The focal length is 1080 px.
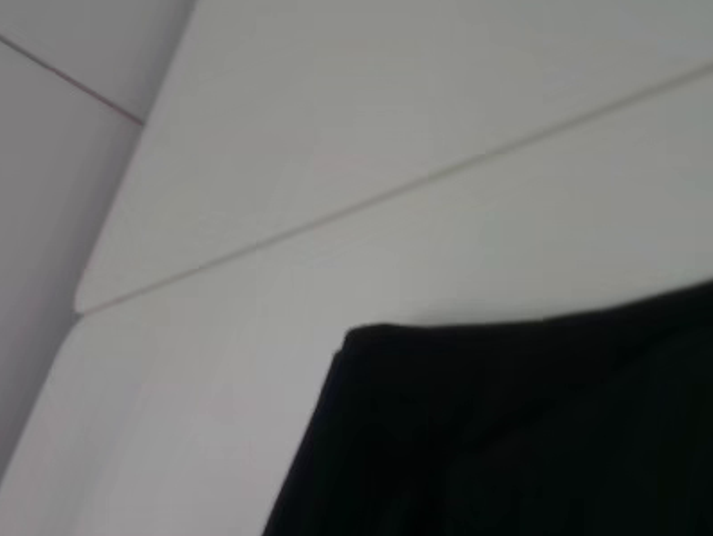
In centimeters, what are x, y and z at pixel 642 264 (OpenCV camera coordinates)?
(9.4, -0.1, 35.3)

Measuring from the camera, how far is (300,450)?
1.483 feet

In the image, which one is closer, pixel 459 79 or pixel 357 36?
pixel 459 79

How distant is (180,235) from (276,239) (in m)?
0.14

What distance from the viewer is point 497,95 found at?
0.47m

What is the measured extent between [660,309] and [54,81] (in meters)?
0.65

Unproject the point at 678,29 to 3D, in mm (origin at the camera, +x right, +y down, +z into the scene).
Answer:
(119, -89, 395)

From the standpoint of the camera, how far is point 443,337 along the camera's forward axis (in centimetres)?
41.0

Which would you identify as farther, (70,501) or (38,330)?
(38,330)

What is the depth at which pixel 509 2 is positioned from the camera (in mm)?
506

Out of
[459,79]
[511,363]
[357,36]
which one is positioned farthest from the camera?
[357,36]

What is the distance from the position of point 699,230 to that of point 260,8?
1.702 ft

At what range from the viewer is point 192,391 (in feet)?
1.91

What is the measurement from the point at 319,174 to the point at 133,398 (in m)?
0.17

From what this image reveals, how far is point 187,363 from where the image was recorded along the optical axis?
0.60 metres

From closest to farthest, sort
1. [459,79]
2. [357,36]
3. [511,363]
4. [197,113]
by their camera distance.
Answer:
[511,363]
[459,79]
[357,36]
[197,113]

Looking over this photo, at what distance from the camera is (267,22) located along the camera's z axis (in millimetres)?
764

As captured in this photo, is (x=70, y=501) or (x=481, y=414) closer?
(x=481, y=414)

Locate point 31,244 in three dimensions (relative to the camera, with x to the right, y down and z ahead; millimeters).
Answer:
(-244, -18, 844)

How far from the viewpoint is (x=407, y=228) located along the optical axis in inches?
19.06

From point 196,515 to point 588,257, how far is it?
0.780 ft

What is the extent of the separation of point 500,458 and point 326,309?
0.17 metres

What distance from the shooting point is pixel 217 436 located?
0.53 m
